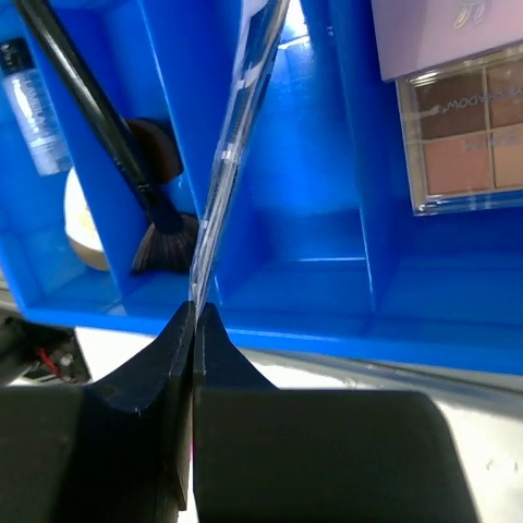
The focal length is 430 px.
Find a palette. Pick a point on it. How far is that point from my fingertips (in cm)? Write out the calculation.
Where the fingertips would meet: pixel (198, 313), depth ≈ 14.9 cm
Palette: pixel (478, 114), depth ≈ 17.9 cm
Ahead = object depth − fingertip depth = 17.9 − 14.9 = 3.0 cm
Right of the fingertips ≈ 11.7 cm
Down from the fingertips ≈ -8.0 cm
Straight-line distance = √(ahead² + right² + down²) = √(3.0² + 11.7² + (-8.0)²) = 14.5 cm
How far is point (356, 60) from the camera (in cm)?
16.8
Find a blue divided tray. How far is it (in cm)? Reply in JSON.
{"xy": [330, 269], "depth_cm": 24.5}
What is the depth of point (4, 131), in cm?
30.1
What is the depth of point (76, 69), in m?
0.207
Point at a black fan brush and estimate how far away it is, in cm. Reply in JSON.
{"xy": [168, 244], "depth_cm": 27.5}
